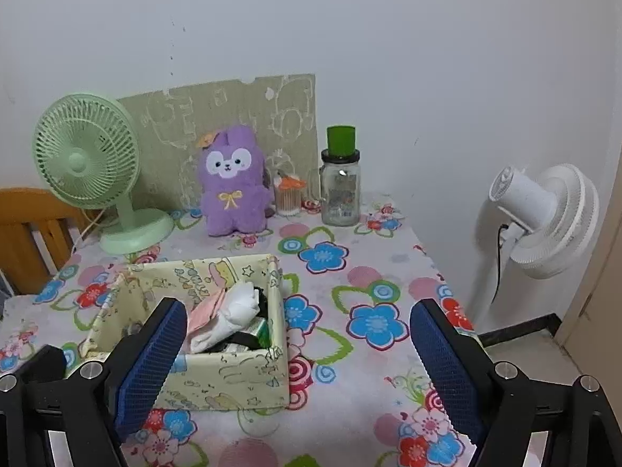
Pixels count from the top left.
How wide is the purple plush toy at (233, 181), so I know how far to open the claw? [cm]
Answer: 12.8 centimetres
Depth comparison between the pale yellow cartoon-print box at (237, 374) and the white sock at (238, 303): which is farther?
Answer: It's the white sock.
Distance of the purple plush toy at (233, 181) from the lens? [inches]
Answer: 23.9 inches or so.
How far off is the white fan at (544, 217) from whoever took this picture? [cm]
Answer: I'd say 58.3 centimetres.
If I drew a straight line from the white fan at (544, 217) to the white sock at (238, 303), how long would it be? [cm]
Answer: Roughly 67.5 centimetres in a straight line.
